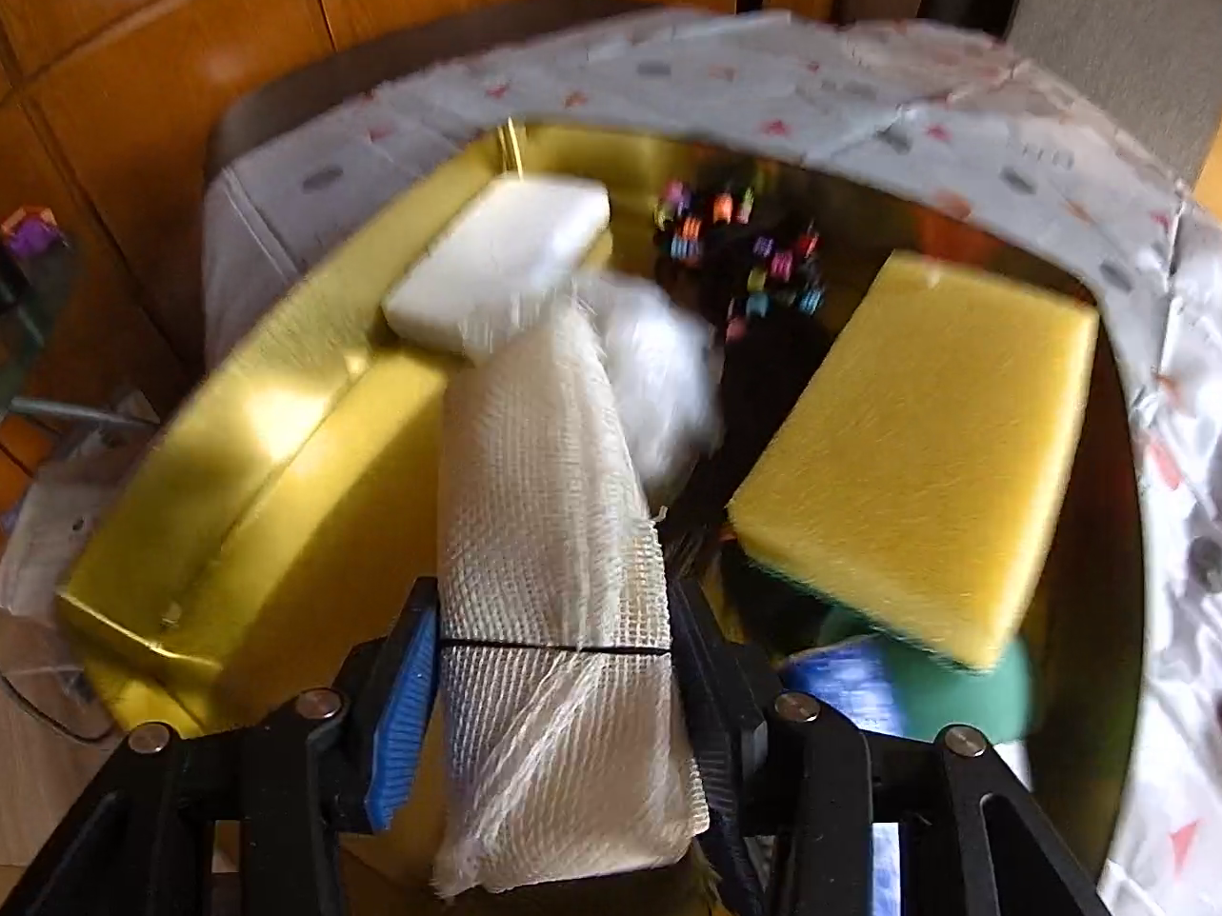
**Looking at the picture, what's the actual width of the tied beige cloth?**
~39 millimeters

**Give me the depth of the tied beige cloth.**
~78 millimeters

